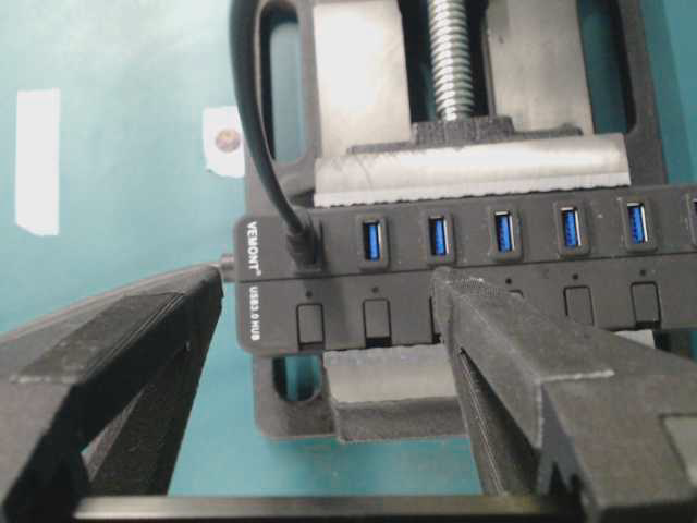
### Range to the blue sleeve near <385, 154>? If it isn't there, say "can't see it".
can't see it

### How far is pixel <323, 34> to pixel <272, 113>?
4.0 cm

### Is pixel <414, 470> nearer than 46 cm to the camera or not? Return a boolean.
true

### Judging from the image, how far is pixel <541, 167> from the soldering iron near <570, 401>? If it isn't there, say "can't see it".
can't see it

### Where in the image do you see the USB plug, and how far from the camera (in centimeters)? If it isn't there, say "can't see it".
<303, 245>, 20.2 cm

